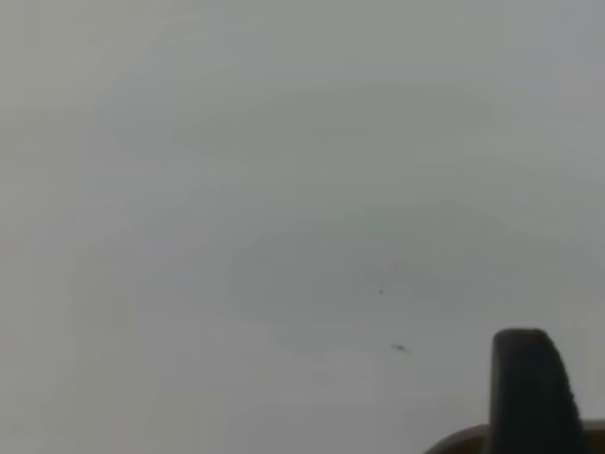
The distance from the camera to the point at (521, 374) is 0.11 metres.
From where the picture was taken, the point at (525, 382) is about 0.11 metres away.
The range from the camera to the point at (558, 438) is 0.10 metres.
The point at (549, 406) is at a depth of 0.10 metres.
